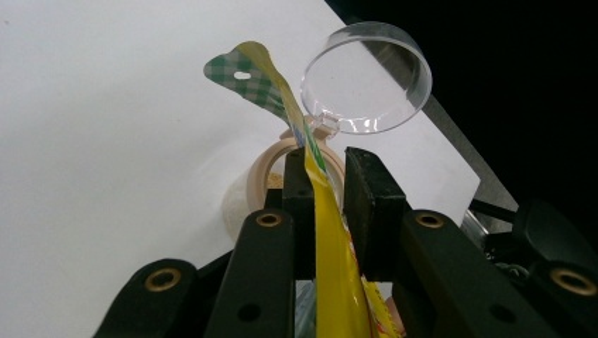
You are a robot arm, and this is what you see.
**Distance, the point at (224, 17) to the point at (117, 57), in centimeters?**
12.4 centimeters

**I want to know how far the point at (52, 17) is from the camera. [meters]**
0.259 meters

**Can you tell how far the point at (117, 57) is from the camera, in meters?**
0.273 meters

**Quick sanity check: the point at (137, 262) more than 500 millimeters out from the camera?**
No

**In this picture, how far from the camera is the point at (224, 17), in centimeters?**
33.7 centimeters

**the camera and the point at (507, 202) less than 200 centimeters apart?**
Yes

